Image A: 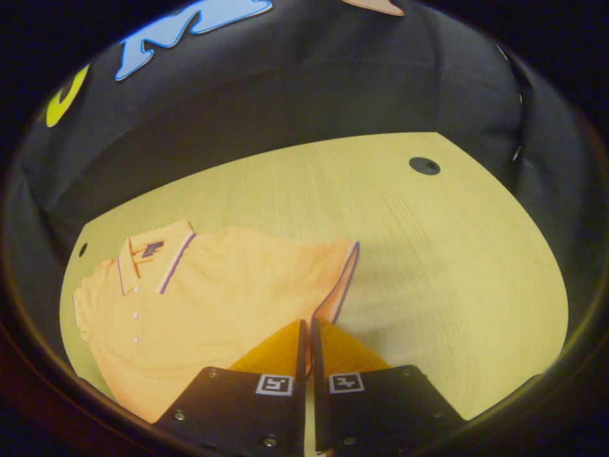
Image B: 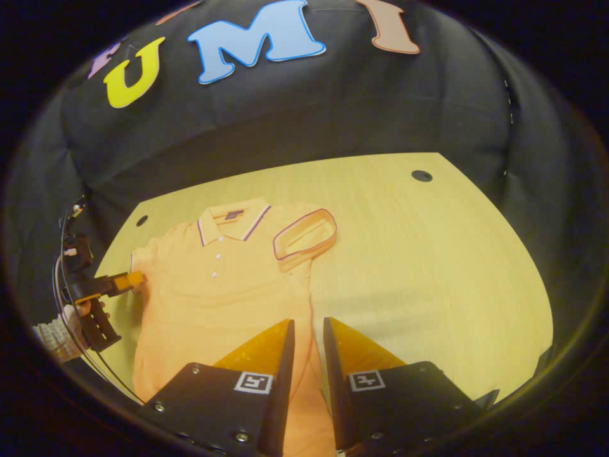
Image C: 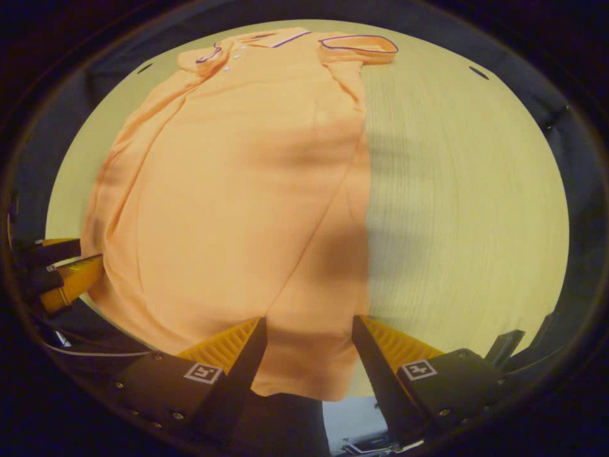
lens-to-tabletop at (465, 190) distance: 126 mm
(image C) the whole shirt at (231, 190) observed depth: 136 mm
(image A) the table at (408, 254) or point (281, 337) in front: point (281, 337)
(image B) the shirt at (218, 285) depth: 288 mm
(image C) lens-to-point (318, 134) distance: 136 mm
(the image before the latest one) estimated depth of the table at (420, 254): 266 mm
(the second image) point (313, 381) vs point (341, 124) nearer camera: point (313, 381)
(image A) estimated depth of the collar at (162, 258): 234 mm
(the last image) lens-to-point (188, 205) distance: 137 mm
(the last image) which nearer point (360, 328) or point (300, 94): point (360, 328)
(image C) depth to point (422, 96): 144 mm
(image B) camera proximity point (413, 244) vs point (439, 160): point (413, 244)
